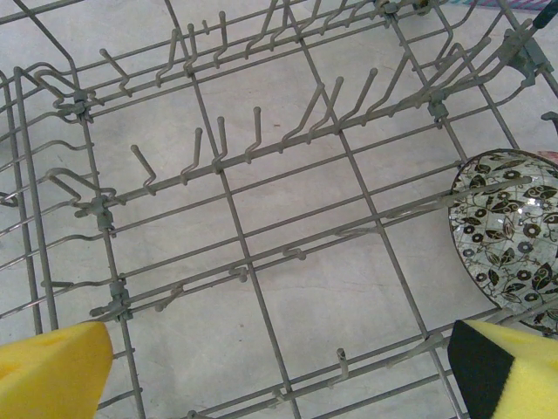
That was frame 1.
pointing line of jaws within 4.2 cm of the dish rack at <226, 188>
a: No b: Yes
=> a
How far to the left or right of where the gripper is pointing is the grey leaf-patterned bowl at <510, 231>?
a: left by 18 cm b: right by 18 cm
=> b
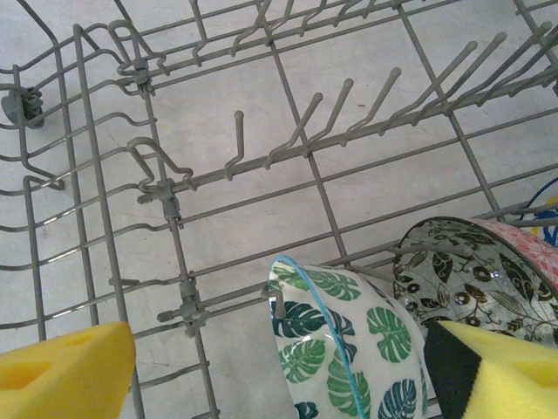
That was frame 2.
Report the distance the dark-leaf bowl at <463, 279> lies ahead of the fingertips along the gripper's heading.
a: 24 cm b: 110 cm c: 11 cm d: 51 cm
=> c
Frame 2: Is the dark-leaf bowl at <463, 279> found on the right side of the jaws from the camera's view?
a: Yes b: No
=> a
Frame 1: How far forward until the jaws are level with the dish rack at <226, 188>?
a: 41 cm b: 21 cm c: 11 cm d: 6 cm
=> b
